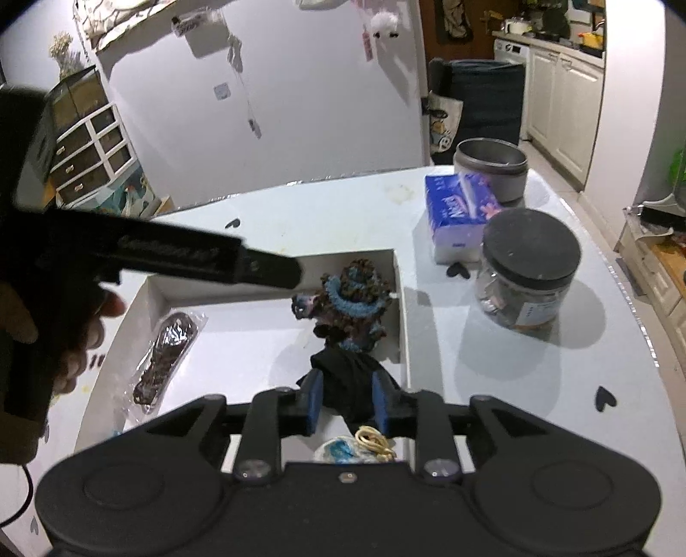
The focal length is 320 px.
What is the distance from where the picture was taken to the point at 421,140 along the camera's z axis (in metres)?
1.079

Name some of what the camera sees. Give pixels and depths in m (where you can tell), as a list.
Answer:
- table (537, 386): 0.233 m
- black cloth (348, 386): 0.235 m
- blue tissue pack (460, 214): 0.321 m
- black-lidded clear jar (529, 275)
- grey metal tin (494, 171): 0.378 m
- shallow white box (400, 275): 0.286 m

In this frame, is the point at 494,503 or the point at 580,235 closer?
the point at 494,503

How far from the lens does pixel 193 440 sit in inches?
2.38

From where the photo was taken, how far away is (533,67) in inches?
64.95

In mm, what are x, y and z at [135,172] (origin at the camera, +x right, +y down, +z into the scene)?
(-875, -461, 1091)

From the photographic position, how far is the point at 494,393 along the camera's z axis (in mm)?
240

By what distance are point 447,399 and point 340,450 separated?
0.343 feet

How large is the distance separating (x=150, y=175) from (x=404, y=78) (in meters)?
1.095

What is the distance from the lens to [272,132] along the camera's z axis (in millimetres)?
1067

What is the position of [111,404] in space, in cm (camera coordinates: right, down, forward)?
(-26.3, 13.7, 27.0)

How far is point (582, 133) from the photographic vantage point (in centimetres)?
135.6

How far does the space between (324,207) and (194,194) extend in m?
1.016

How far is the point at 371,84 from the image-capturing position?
3.055ft

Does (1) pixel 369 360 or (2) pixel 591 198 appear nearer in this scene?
(1) pixel 369 360

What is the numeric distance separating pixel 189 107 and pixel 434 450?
1292 mm

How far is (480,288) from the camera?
0.991 feet

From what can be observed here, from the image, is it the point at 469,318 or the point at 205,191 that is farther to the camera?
the point at 205,191
